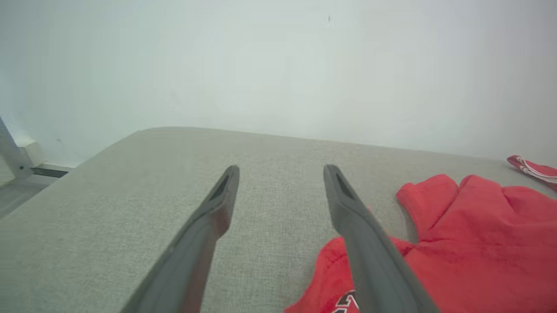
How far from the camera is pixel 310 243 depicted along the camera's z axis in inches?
9.04

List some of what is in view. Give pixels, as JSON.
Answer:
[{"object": "garment", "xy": [469, 244]}]

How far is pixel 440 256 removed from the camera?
0.20 m

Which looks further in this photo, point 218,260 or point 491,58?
point 491,58

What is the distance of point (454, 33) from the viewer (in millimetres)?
493

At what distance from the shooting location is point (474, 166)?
0.43 m

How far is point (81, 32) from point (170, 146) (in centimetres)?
48.9

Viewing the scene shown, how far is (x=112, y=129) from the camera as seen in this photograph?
26.79 inches

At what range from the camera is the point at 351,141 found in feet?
2.12

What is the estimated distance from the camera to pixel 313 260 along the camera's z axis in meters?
0.21

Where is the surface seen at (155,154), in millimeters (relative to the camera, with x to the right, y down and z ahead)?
(-217, -20, 371)

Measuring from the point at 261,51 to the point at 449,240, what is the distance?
1.794 feet

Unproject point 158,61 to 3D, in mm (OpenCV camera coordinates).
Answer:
(-330, -286, 570)

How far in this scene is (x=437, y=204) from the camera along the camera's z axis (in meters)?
0.25

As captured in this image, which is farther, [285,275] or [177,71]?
[177,71]

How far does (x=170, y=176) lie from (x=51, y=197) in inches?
6.07

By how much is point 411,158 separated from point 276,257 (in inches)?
14.37

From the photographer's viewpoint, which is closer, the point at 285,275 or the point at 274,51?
the point at 285,275
